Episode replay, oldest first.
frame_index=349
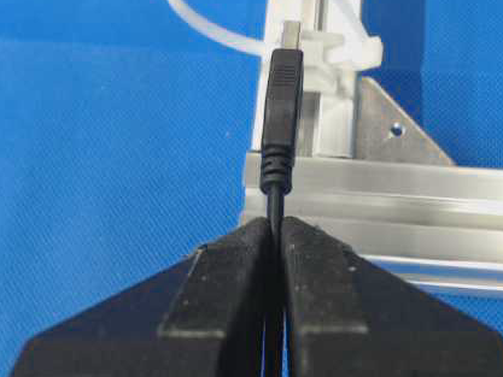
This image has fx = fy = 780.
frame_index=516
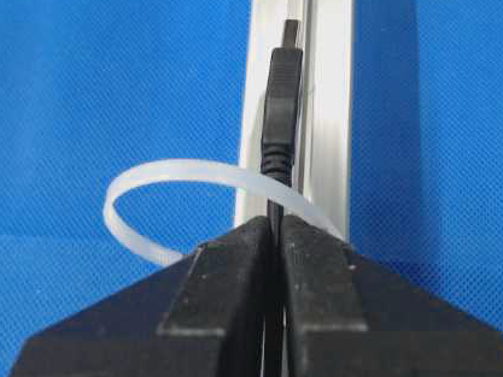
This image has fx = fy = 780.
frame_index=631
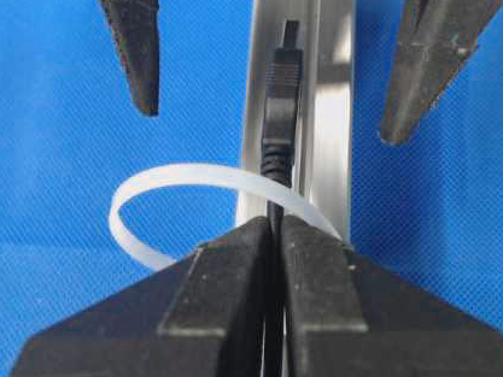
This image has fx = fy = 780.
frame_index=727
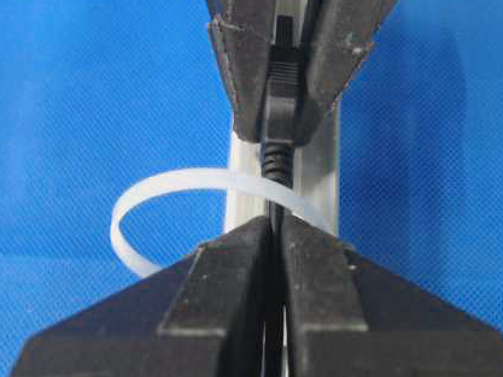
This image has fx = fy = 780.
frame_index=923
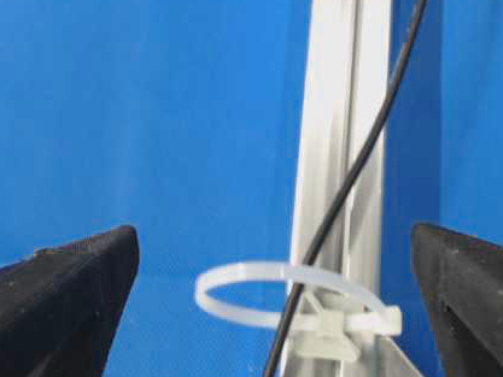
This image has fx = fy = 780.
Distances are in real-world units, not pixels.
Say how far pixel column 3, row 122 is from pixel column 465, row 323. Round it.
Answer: 9 in
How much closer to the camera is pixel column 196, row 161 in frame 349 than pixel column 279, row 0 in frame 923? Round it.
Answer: 3 in
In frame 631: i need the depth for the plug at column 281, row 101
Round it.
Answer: 6 in
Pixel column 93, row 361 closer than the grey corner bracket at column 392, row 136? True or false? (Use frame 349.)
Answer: true
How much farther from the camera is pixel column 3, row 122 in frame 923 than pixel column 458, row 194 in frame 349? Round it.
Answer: 4 in
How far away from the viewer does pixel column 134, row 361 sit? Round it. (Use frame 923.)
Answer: 10 in
